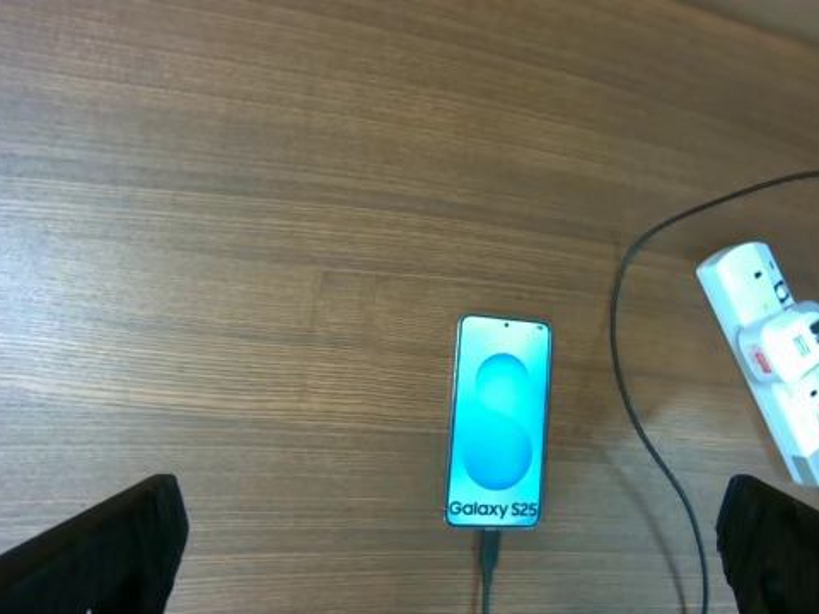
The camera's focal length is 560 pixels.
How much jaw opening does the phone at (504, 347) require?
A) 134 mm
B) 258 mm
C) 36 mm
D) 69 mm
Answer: D
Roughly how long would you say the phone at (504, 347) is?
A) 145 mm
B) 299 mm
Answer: A
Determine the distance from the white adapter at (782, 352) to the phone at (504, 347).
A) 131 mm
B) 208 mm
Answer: B
